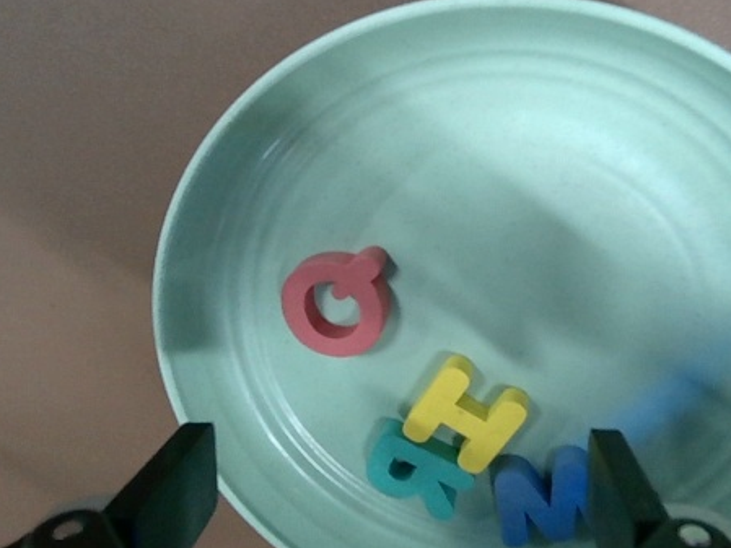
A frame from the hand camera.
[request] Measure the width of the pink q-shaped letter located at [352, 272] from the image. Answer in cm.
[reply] 3.3 centimetres
